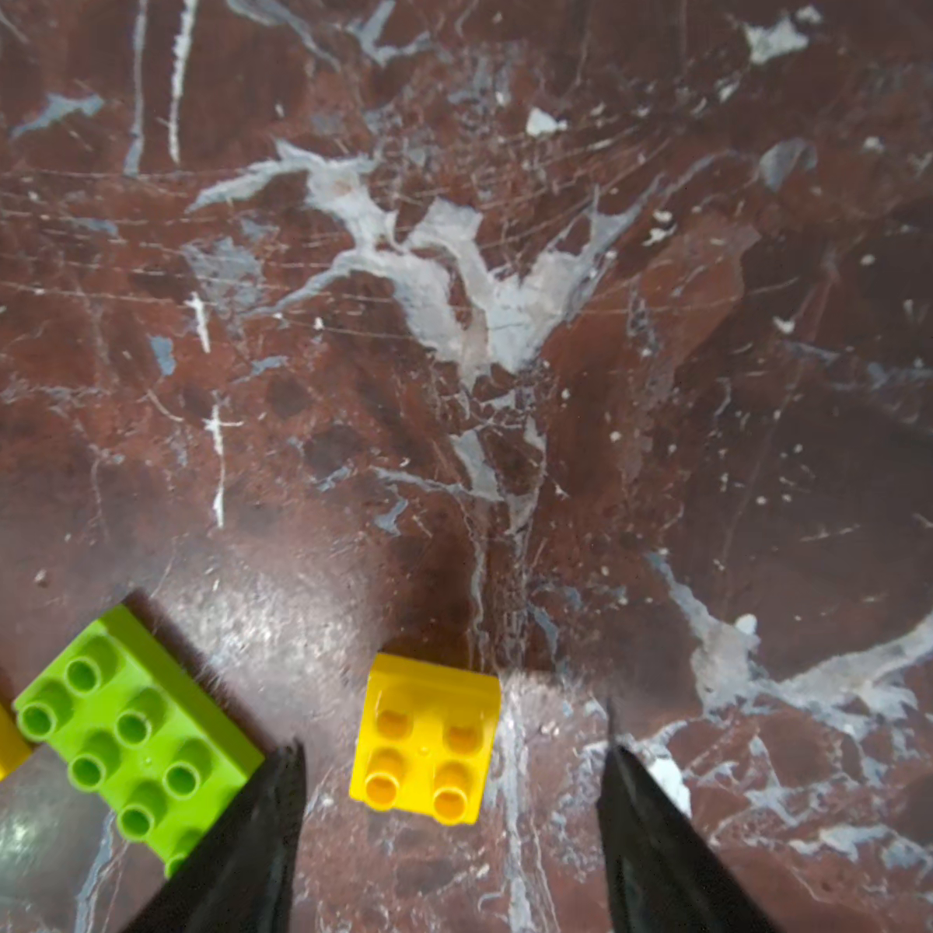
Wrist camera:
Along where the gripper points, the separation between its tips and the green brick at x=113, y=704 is 26 mm.
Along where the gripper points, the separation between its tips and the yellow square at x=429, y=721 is 22 mm.
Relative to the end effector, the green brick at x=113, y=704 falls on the left.
